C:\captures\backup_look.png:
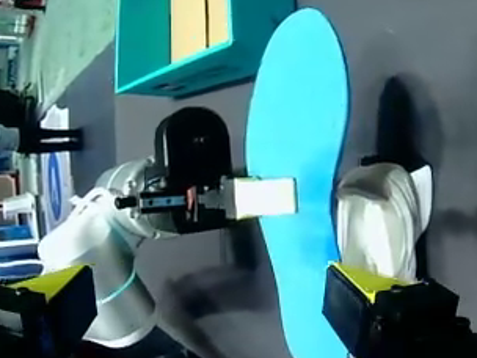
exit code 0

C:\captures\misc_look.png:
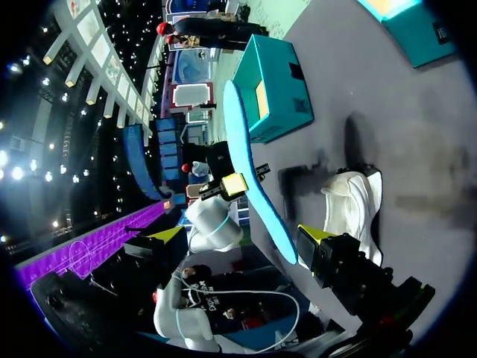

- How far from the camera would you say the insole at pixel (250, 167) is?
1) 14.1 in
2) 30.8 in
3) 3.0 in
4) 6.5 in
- 4
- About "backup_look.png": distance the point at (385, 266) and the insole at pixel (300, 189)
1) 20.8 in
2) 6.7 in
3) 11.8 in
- 2
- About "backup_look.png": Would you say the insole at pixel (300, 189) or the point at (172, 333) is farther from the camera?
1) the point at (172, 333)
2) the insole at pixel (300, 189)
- 1
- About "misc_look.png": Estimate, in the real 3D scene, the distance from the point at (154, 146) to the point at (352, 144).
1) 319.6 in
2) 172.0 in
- 1
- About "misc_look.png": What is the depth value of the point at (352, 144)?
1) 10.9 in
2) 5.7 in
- 1
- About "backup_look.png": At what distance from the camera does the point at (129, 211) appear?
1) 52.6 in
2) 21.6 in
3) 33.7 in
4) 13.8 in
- 4
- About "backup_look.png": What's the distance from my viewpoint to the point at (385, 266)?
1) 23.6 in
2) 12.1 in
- 2
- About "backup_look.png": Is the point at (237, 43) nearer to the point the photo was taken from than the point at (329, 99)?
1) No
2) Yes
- 1
